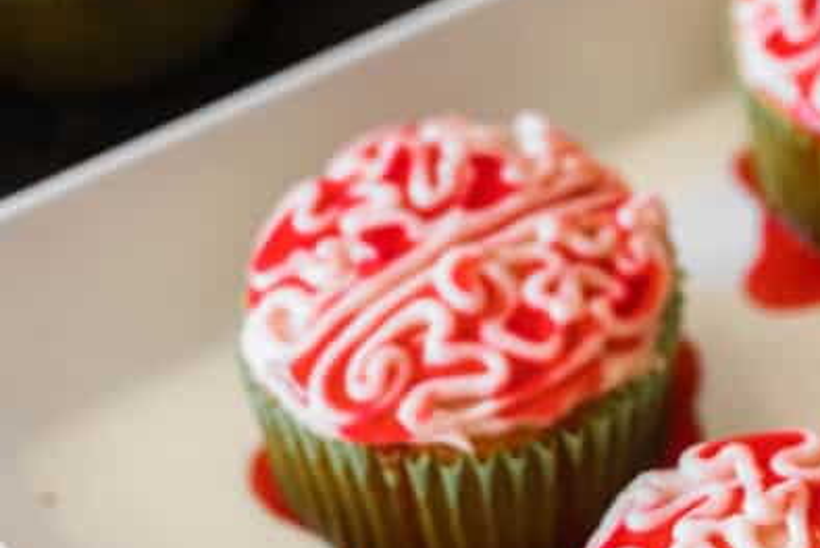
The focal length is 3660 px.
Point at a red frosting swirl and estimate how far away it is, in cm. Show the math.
Pixel: (452, 282)
Opposite edges: (244, 324), (667, 246)
Apparent size = √((667 - 244)² + (324 - 246)²) = 430 px
Physical size ≈ 6.4 cm
Distance = focal length · physical size / apparent size = 3660 · 6.4 / 430 = 54.5 cm
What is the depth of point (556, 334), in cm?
53.5
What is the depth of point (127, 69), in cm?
64.6
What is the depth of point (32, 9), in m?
0.624
